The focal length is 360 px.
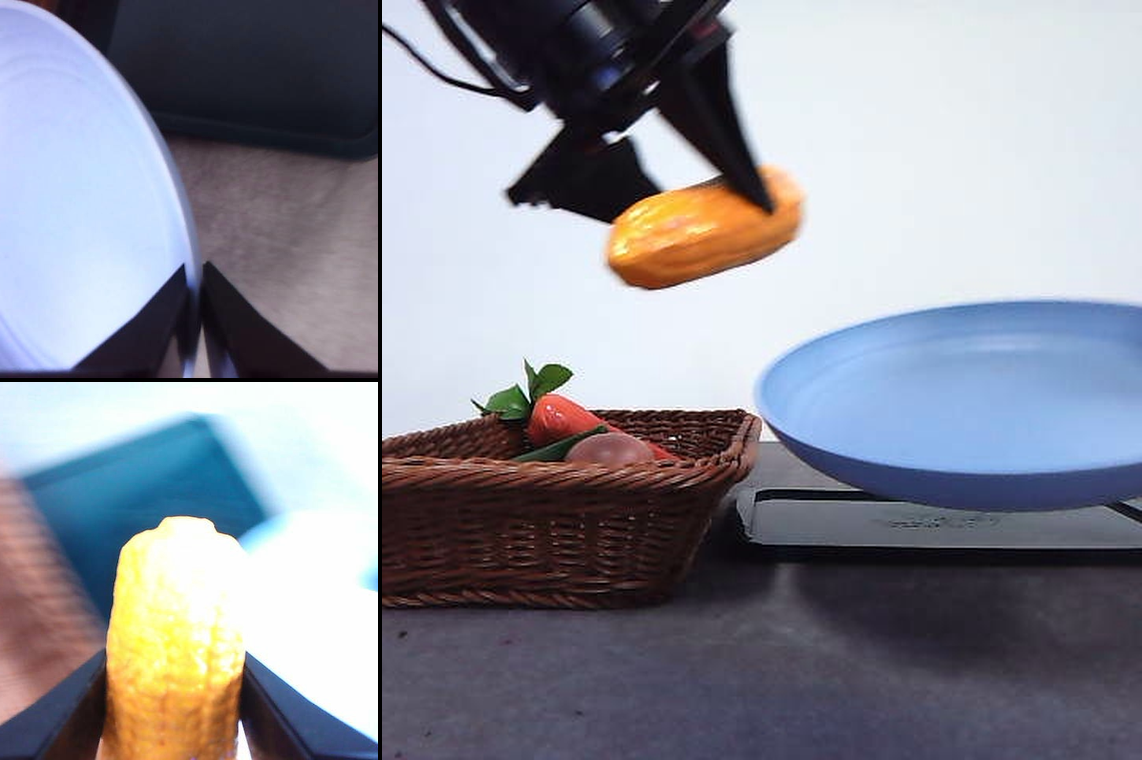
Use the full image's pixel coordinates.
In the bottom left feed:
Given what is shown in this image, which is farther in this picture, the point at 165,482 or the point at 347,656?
the point at 347,656

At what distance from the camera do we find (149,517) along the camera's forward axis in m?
0.336

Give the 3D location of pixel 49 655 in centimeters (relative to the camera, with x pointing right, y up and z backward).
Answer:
(-9.4, -5.7, -23.7)

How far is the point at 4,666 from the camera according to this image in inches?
9.46

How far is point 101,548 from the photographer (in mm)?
306

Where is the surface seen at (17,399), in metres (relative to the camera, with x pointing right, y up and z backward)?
(-0.153, 0.153, -0.313)

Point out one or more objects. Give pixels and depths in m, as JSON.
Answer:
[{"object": "corn", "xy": [175, 642], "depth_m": 0.084}]

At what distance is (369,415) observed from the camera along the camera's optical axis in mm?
572

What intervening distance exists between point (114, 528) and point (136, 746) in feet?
0.822

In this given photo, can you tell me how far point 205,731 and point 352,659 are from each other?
0.372 metres

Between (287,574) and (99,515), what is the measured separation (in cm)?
21.3

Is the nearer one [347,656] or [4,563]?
[4,563]

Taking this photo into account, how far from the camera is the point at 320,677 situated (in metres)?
0.379

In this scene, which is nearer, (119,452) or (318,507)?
(119,452)

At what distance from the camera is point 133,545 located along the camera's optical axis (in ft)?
0.318

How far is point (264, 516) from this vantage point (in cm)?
40.8

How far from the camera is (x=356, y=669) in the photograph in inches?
16.02

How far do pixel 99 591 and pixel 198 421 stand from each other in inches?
9.00
